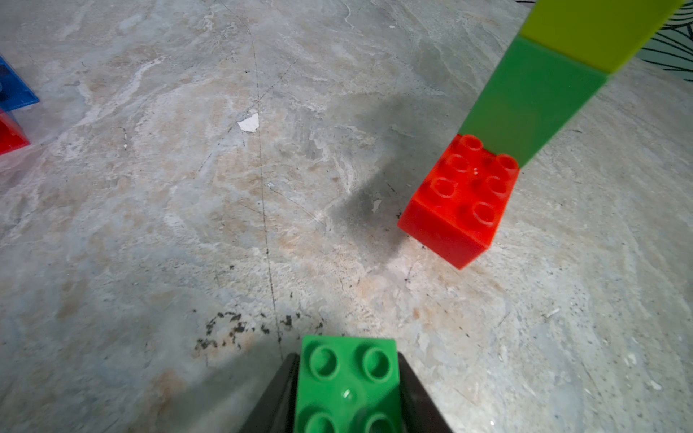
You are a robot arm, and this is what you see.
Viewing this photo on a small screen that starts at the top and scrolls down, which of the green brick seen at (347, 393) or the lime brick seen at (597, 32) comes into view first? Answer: The lime brick.
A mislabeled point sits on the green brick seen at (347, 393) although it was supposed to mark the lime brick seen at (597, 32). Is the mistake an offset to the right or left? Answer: Left.
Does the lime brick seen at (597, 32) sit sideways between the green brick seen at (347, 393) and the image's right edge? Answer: Yes.
